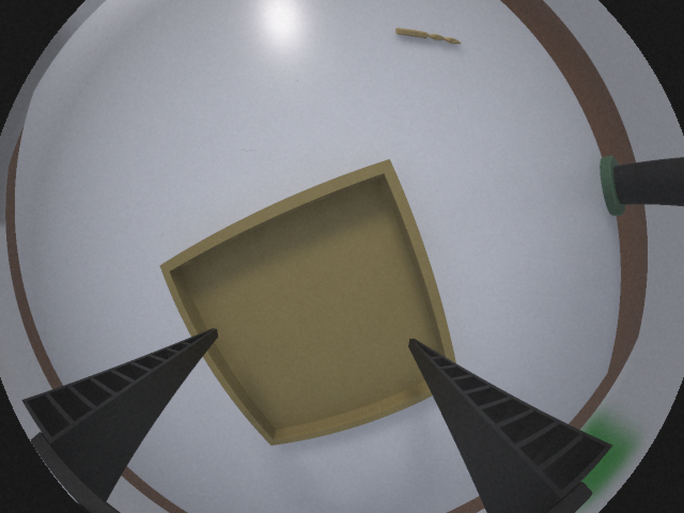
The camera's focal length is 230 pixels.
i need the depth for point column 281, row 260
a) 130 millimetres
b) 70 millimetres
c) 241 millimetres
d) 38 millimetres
a
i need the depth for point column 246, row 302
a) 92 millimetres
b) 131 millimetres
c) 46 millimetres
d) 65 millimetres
b
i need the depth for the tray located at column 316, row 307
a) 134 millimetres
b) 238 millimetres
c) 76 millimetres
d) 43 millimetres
a
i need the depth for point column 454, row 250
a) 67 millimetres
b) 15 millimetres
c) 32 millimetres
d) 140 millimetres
d
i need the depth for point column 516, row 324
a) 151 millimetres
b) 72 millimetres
a
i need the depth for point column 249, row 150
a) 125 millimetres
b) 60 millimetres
a
